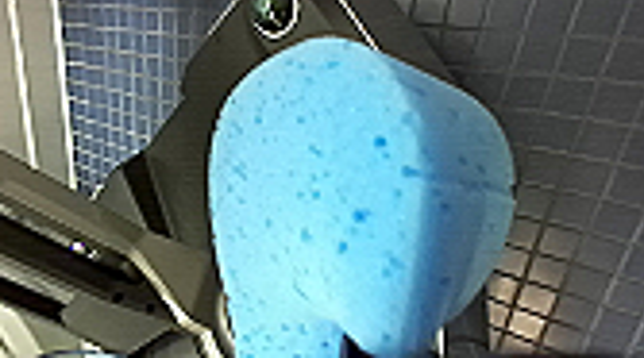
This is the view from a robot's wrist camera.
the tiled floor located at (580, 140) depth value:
47.9 centimetres
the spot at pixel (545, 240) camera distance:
52.9 centimetres
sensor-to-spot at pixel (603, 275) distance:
50.6 centimetres
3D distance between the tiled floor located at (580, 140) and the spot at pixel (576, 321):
28.8 centimetres
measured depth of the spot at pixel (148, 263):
32.1 centimetres
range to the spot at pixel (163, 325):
32.9 centimetres
